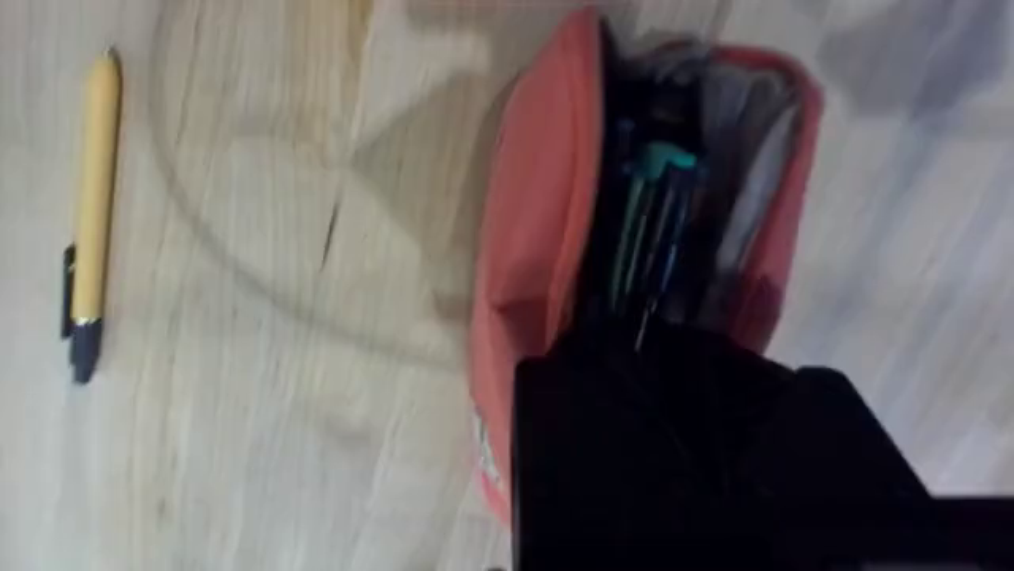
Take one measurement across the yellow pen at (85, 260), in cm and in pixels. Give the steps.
Physical size ≈ 14.1 cm
Opposite edges: (76, 379), (102, 55)
Apparent size = √((102 − 76)² + (379 − 55)²) = 325 px
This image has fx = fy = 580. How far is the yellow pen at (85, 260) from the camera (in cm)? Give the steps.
Distance = focal length × physical size / apparent size = 580 × 14.1 / 325 = 25.2 cm
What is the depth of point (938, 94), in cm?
25.1
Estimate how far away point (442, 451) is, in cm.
29.4
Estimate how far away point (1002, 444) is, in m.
0.316
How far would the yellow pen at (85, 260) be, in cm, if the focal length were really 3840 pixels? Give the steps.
Distance = focal length × physical size / apparent size = 3840 × 14.1 / 325 = 166.6 cm
